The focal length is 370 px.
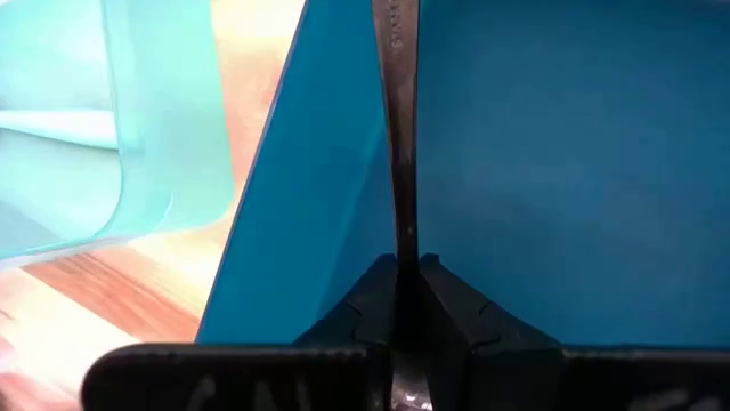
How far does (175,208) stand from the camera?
0.191 metres

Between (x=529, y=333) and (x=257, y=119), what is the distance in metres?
0.157

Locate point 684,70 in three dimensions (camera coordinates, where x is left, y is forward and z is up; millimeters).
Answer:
(-108, 126, 47)

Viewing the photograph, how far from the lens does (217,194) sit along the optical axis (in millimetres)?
184

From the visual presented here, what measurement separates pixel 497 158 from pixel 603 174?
0.122 feet

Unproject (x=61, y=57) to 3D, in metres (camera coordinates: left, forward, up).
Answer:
(0.184, 0.218, 0.088)

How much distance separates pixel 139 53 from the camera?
0.658 ft

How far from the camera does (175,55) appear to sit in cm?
19.5

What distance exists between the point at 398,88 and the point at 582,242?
98 mm

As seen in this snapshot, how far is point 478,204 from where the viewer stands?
0.146 m

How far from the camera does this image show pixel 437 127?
152 mm

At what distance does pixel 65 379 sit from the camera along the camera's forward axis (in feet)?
0.691

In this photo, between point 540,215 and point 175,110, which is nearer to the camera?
point 540,215

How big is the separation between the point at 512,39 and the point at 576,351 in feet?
0.452

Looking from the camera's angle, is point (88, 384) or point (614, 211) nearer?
point (88, 384)

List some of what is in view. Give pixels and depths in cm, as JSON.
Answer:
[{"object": "silver spoon", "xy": [398, 126], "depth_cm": 8.0}]

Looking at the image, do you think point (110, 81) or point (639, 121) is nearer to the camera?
point (639, 121)

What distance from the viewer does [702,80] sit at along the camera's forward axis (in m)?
0.124
